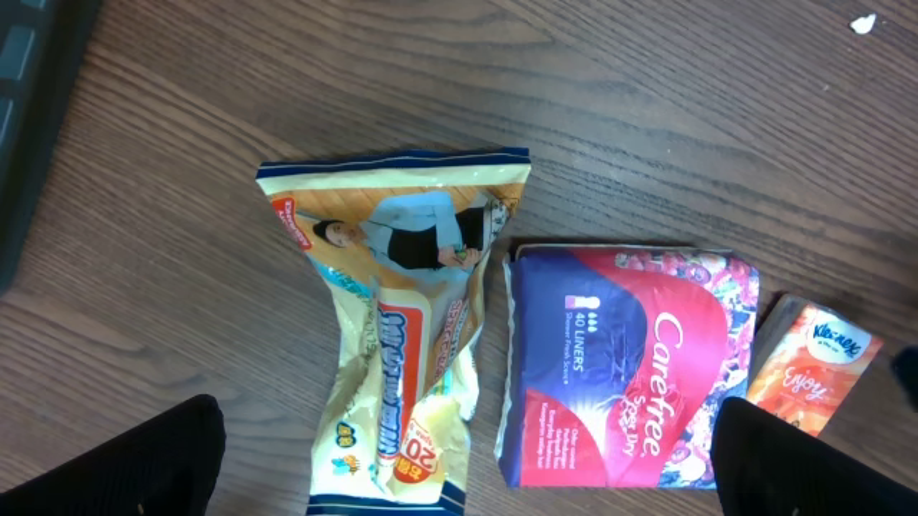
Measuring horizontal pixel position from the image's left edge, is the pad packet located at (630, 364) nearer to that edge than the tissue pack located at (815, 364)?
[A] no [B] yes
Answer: B
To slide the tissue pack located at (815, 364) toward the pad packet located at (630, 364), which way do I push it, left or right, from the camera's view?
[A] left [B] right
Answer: A
